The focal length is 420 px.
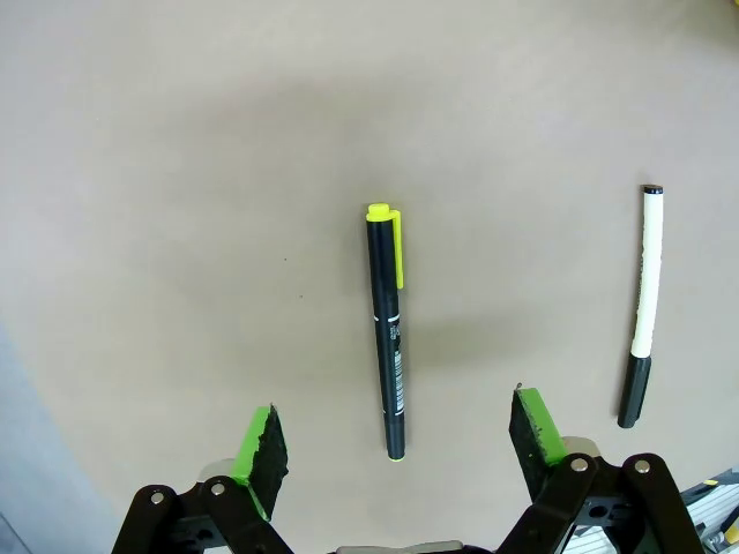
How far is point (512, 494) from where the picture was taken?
0.761 feet

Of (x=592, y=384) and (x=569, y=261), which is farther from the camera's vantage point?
(x=592, y=384)

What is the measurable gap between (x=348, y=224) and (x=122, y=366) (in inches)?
5.85

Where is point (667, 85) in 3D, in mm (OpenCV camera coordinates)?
(139, -90, 142)

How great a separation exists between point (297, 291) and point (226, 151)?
6.8cm

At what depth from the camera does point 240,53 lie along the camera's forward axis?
145 mm

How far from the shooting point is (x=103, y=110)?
0.152 metres

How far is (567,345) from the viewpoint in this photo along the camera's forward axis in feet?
0.627

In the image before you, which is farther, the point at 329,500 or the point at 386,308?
the point at 329,500

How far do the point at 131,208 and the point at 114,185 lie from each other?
0.014m

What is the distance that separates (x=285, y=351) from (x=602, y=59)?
0.196 metres

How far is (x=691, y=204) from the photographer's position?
16.2 centimetres

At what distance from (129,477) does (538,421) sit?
26.9 cm

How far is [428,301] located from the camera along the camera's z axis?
183 millimetres

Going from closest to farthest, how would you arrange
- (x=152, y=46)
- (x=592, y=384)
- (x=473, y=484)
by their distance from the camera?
(x=152, y=46) < (x=592, y=384) < (x=473, y=484)

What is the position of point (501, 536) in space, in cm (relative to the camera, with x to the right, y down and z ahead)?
(9.7, 18.4, 25.1)

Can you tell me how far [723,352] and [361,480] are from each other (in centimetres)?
24.3

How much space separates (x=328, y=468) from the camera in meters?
0.222

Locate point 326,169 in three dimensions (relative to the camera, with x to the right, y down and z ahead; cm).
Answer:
(-1.6, -4.4, 16.3)

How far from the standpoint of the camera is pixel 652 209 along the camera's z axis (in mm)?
160

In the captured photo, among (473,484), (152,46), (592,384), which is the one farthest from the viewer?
(473,484)

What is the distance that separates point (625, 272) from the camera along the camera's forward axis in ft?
0.578

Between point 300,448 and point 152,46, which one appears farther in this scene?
point 300,448
